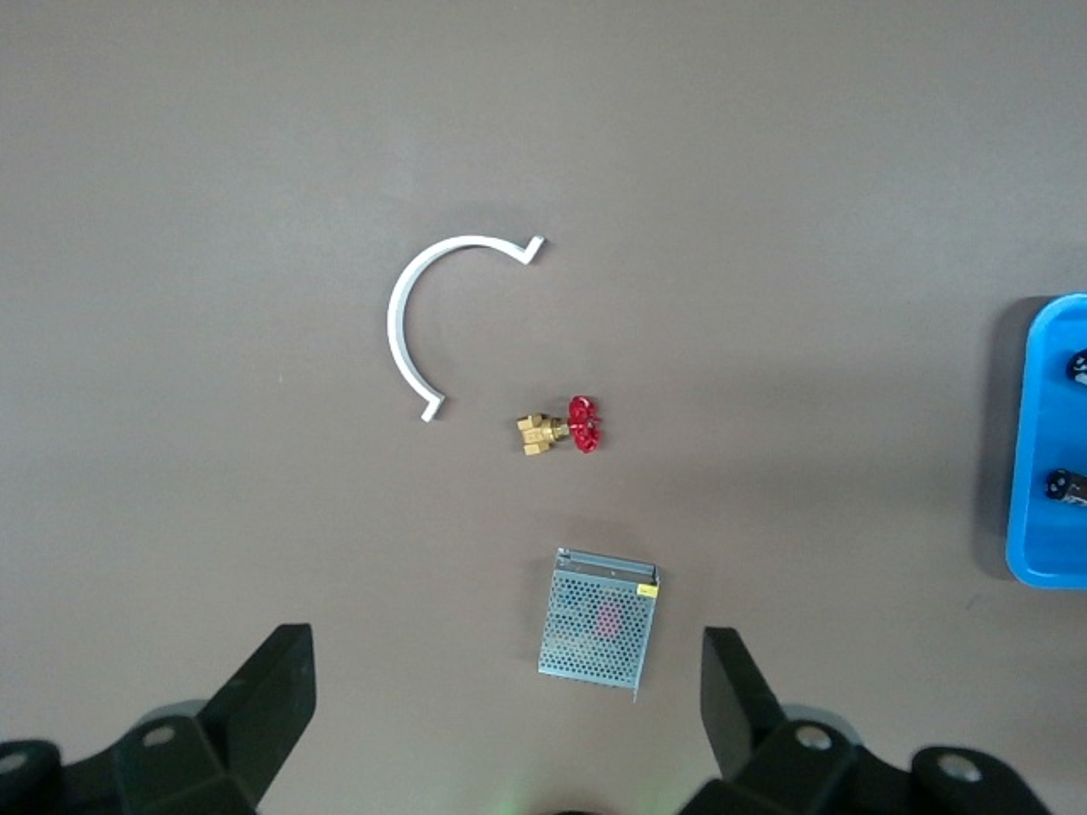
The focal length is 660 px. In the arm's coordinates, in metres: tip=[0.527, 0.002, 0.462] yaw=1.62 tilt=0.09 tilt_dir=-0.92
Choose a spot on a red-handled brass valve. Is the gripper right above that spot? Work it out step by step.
Red-handled brass valve: at (540, 432)
Spot straight below the gripper: (575, 416)
Gap right in the image ~ -0.033 m
Gap up in the image ~ -0.017 m
Image right, in the arm's axes = (cos(yaw), sin(yaw)) = (cos(1.62), sin(1.62)) = (-0.049, 0.999)
Image up, in the arm's axes = (-sin(yaw), cos(yaw)) = (-0.999, -0.049)
Move = gap right * image right + gap up * image up = -0.033 * (-0.049, 0.999) + (-0.017) * (-0.999, -0.049) = (0.019, -0.032) m
New position = tip + move = (0.527, 0.002) + (0.019, -0.032) = (0.546, -0.030) m
Length of the move = sqrt(0.019**2 + (-0.032)**2) = 0.037 m
Lined up (within 0.02 m)? 0.037 >= 0.02, so no
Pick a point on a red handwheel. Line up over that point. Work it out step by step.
Red handwheel: at (583, 408)
Spot straight below the gripper: (575, 416)
Gap right in the image ~ 0.006 m
Gap up in the image ~ 0.007 m
Image right, in the arm's axes = (cos(yaw), sin(yaw)) = (cos(1.62), sin(1.62)) = (-0.049, 0.999)
Image up, in the arm's axes = (-sin(yaw), cos(yaw)) = (-0.999, -0.049)
Move = gap right * image right + gap up * image up = 0.006 * (-0.049, 0.999) + 0.007 * (-0.999, -0.049) = (-0.007, 0.006) m
New position = tip + move = (0.527, 0.002) + (-0.007, 0.006) = (0.520, 0.008) m
Length of the move = sqrt((-0.007)**2 + 0.006**2) = 0.009 m
Already lined up (within 0.02 m)? 0.009 < 0.02, so yes
